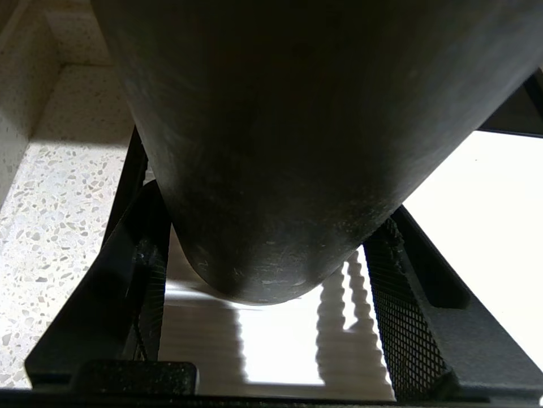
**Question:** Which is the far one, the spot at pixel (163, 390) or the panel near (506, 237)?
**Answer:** The panel near (506, 237)

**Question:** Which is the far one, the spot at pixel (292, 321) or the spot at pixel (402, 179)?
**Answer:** The spot at pixel (292, 321)

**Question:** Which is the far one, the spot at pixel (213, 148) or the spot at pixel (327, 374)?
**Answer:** The spot at pixel (327, 374)

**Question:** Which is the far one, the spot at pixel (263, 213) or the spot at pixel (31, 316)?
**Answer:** The spot at pixel (31, 316)

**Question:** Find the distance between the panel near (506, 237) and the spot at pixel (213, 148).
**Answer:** 15.0 cm

